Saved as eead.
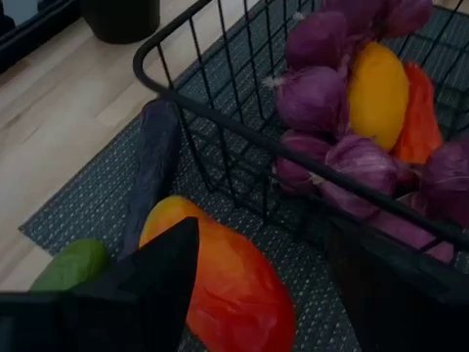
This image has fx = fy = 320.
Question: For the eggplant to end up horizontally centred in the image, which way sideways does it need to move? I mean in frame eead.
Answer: right

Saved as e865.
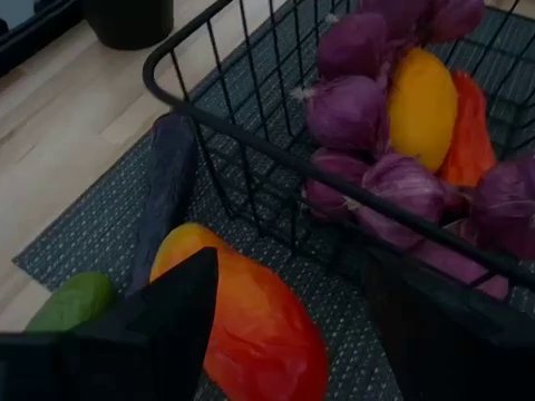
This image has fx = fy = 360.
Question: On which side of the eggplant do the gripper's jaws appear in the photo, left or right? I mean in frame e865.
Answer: right

